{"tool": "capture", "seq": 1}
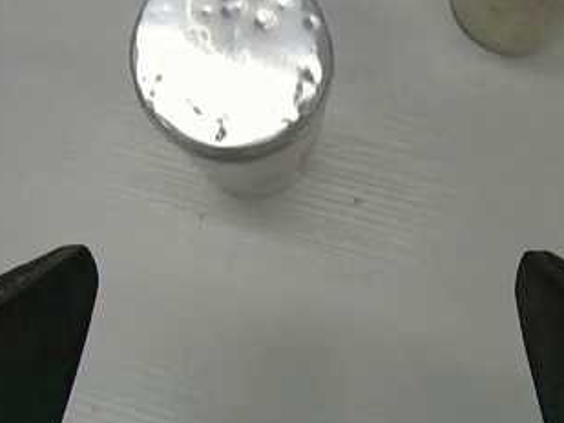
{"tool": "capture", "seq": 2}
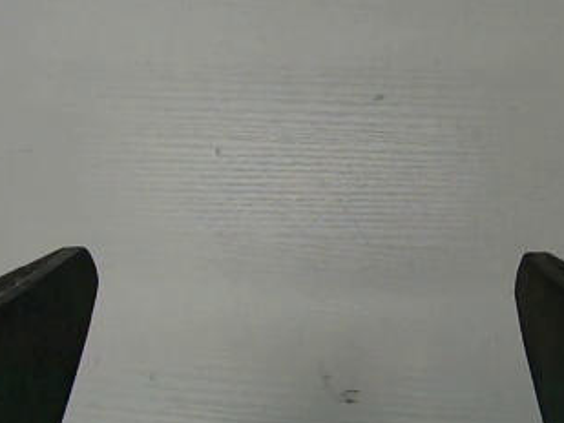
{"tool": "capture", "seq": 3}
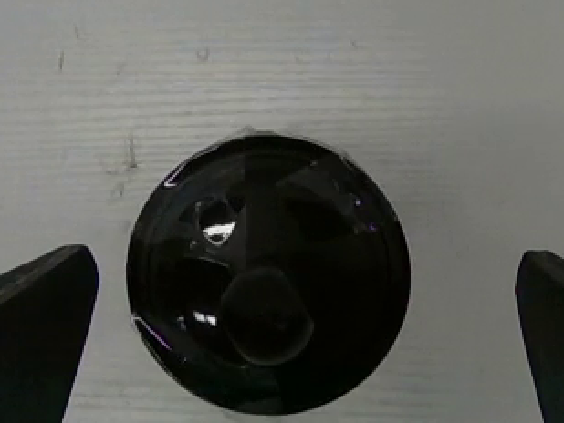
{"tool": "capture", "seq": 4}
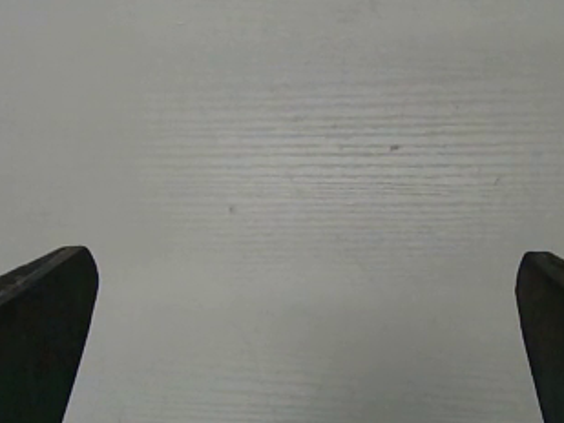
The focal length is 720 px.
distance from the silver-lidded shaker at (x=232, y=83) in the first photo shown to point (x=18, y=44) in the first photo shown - 19.4 cm.
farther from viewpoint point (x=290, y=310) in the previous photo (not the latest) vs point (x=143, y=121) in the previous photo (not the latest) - Point (x=143, y=121) in the previous photo (not the latest).
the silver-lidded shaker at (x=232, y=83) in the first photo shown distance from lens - 19.5 cm.
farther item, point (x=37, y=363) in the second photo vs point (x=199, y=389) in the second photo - Point (x=199, y=389) in the second photo.
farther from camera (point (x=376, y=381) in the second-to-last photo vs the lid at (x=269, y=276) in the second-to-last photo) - Point (x=376, y=381) in the second-to-last photo.
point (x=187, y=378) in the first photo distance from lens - 33.4 cm.
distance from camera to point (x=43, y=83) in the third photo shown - 25.9 cm.
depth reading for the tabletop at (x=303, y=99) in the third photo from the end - 31.2 cm.
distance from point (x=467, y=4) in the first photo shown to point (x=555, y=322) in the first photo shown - 23.7 cm.
